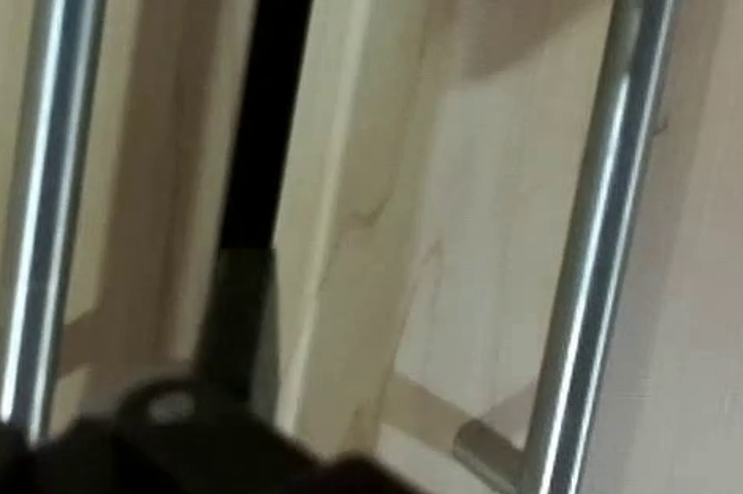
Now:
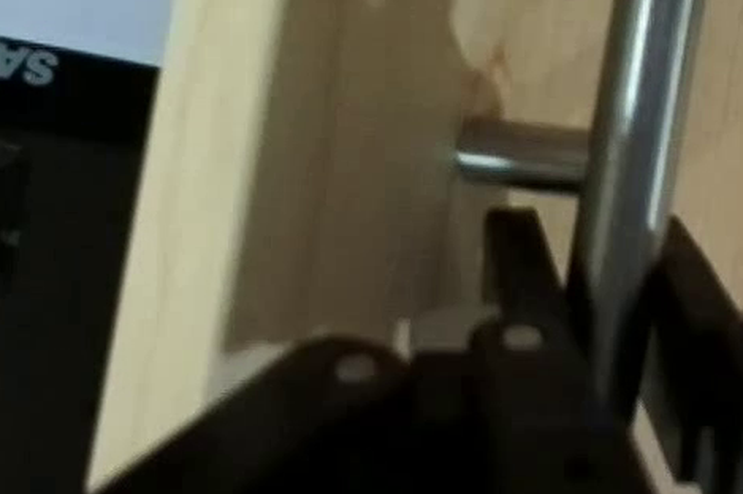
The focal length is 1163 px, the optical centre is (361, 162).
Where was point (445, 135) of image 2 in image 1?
moved
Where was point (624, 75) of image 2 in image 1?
moved
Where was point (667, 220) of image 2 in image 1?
moved
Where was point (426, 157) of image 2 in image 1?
moved
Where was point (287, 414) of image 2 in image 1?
on the gripper
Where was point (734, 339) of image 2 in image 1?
on the gripper
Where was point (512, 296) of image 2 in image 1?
on the gripper
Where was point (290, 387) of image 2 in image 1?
on the gripper
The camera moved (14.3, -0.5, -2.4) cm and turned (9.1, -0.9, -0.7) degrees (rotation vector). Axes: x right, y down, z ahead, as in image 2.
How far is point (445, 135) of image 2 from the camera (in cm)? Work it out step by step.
Same point in image 1: it moved, so can't triangulate
Depth by eye ~ 17.7 cm
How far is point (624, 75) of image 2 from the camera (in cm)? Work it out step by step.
Same point in image 1: it moved, so can't triangulate
Depth by eye ~ 15.0 cm
